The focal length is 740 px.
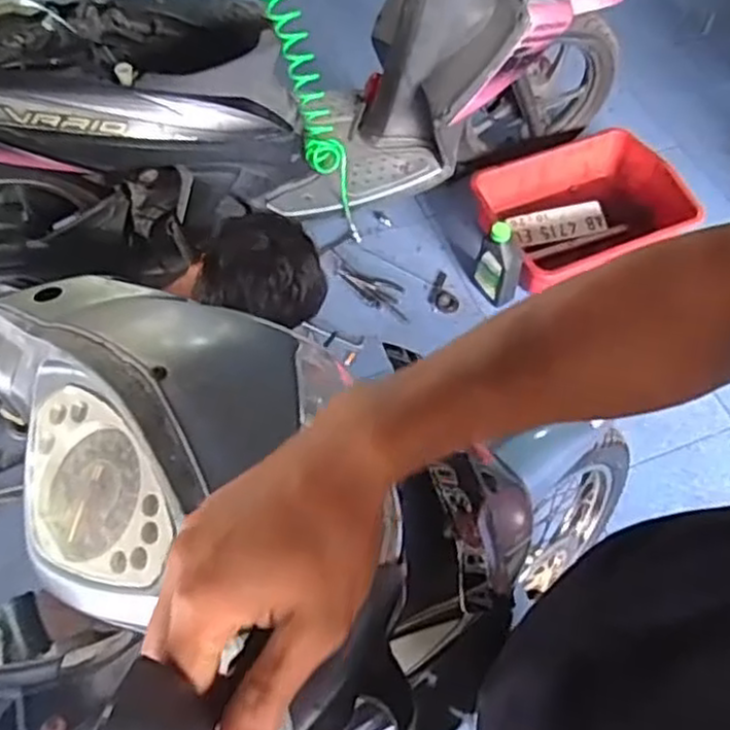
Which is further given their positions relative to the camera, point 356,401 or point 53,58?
point 53,58

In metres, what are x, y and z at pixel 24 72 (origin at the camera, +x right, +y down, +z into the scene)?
(-0.561, -0.484, 1.191)

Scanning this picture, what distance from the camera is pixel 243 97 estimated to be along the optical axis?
1388 mm

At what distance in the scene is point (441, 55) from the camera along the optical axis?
1.576 meters

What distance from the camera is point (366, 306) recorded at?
1865 mm

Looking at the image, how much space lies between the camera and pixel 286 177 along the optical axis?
1565 millimetres

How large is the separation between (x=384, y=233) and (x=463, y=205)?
23.3 cm

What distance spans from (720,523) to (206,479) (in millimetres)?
321

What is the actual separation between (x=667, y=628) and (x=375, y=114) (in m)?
1.592

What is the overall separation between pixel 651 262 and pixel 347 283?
1.521 meters

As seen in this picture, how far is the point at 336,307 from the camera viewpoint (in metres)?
1.844

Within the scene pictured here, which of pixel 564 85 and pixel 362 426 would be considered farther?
pixel 564 85

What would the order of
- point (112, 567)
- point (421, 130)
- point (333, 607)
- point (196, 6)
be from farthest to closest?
point (421, 130) > point (196, 6) > point (112, 567) > point (333, 607)

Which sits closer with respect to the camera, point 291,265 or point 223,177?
point 291,265

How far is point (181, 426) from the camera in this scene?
0.444 m

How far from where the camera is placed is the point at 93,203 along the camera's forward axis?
1.568m

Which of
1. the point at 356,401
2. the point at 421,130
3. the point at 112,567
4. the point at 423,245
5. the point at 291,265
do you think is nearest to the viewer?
the point at 356,401

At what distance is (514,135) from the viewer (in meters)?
1.999

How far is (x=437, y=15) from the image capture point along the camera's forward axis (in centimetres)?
152.3

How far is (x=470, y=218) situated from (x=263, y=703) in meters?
1.804

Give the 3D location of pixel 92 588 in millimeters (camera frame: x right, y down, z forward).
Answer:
(-163, 131, 462)

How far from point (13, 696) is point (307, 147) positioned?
3.641ft

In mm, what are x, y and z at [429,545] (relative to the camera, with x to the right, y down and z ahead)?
(66, 180, 776)
